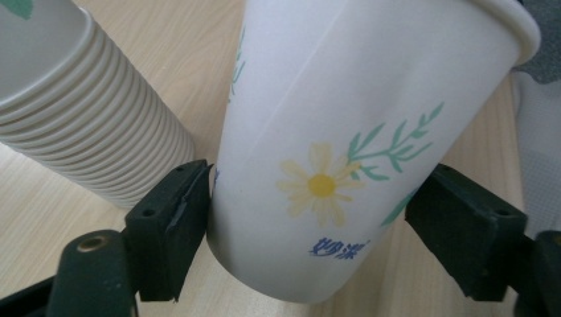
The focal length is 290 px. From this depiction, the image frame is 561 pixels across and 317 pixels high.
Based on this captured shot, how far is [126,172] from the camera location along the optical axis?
0.162 meters

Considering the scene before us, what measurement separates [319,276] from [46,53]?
5.17 inches

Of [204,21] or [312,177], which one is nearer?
[312,177]

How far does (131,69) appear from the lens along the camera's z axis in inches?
6.06

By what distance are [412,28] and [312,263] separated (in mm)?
60

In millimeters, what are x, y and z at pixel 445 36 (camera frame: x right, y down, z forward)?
(28, -21, 49)

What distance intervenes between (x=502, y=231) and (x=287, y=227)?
49mm

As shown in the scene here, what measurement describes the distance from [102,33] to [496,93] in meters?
0.228

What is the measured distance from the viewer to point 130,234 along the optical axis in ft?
0.211

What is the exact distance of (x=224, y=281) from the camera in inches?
6.15

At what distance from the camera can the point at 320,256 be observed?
7.6 cm

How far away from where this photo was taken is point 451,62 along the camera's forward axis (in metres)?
0.051

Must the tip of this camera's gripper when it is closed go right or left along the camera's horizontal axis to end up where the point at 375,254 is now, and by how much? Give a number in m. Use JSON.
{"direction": "right", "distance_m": 0.039}

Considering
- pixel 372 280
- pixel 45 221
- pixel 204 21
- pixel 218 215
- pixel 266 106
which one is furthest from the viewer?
pixel 204 21

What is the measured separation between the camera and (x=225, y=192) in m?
0.078

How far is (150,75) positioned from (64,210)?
0.137m

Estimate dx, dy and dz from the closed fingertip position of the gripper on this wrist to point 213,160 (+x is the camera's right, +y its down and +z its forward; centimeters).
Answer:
(-5.7, -0.6, 8.8)

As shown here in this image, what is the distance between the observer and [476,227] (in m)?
0.069

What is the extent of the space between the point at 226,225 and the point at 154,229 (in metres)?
0.022

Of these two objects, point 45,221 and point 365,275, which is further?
point 45,221

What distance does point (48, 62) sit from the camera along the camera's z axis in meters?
0.113

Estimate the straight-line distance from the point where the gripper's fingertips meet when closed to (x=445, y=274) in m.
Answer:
0.087

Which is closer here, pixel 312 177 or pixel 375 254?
pixel 312 177

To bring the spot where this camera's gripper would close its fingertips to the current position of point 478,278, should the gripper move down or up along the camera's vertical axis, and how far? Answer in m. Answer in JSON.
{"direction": "down", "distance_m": 0.022}

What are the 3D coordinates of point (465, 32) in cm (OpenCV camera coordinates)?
(3.2, -2.2, 4.9)

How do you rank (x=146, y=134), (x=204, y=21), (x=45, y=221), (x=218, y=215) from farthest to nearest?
(x=204, y=21)
(x=45, y=221)
(x=146, y=134)
(x=218, y=215)

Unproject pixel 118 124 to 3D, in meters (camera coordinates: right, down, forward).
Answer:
(-0.083, -0.017, 0.145)
